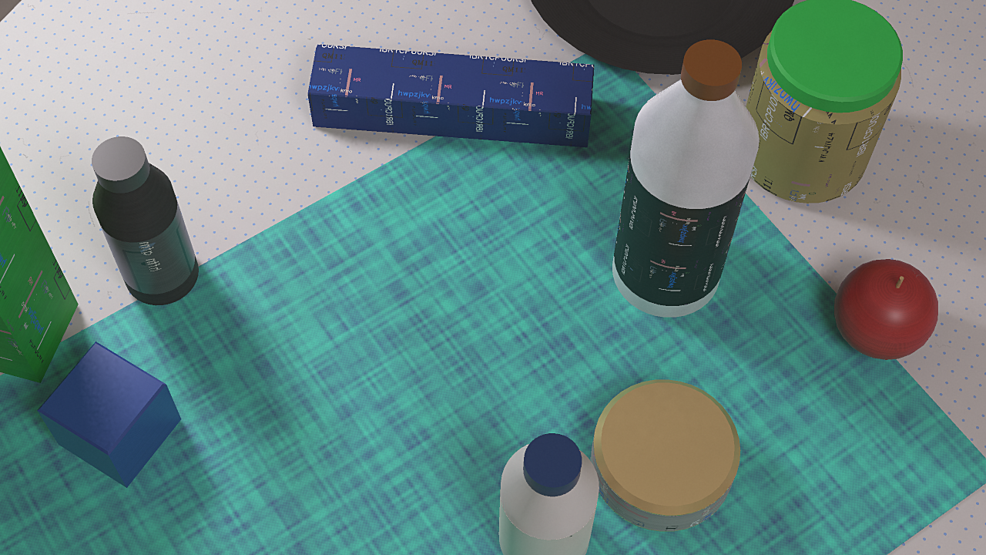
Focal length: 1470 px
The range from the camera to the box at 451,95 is 38.0 in.
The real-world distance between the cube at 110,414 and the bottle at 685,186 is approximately 13.7 in.
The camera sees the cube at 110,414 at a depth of 32.9 in.
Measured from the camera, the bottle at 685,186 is 31.4 in away.
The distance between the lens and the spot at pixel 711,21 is 41.0 in.
